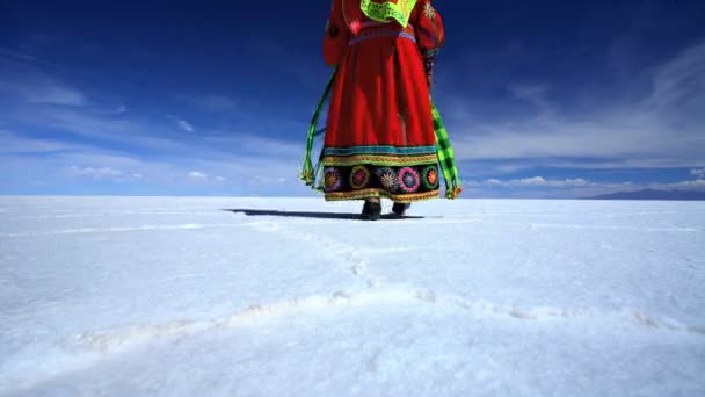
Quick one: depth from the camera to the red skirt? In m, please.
2.27 metres

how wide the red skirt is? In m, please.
0.56 metres

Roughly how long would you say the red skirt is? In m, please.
0.90 metres

